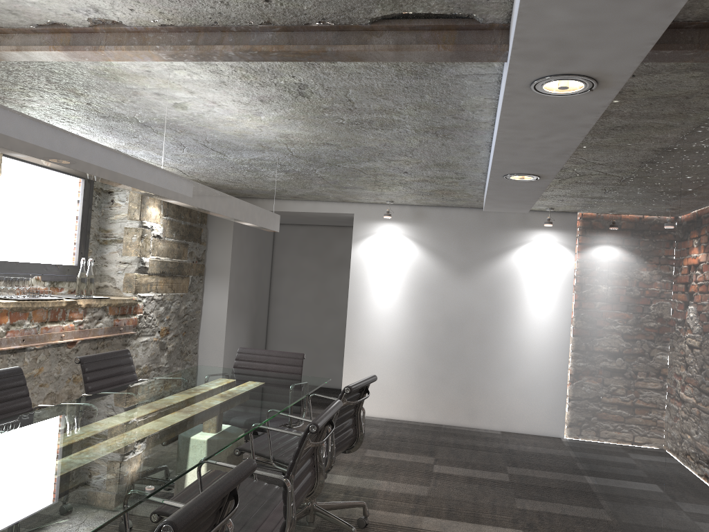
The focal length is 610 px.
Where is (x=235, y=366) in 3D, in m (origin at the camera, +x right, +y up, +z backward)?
(-0.80, -0.67, -4.14)

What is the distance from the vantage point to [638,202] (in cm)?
371

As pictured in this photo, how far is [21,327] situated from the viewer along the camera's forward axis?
3888 millimetres

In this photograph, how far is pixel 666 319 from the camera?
10.0 ft

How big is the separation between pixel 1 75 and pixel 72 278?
2476 millimetres

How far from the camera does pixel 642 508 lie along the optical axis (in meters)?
3.25

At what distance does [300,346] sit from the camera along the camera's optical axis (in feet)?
25.4

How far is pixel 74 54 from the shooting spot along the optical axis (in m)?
2.15

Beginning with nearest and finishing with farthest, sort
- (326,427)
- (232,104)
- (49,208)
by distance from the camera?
1. (326,427)
2. (232,104)
3. (49,208)

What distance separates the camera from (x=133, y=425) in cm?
242

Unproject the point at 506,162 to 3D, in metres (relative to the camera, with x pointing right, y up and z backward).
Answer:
(0.79, 0.54, -3.20)

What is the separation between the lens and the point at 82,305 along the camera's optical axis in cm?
447

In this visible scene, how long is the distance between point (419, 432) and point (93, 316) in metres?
2.98

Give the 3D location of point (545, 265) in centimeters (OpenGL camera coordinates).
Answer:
(184, 0, -591)

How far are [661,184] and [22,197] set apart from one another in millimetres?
4160

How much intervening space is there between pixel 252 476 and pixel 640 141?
2.99 metres

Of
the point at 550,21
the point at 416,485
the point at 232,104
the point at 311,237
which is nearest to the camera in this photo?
the point at 550,21

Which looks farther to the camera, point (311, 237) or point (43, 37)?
point (311, 237)

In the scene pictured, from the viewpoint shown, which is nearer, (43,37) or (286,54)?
(286,54)

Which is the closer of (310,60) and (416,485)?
(310,60)

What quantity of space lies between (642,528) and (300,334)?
5.05 meters

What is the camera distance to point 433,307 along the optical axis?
20.0ft

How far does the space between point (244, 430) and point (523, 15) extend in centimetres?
181
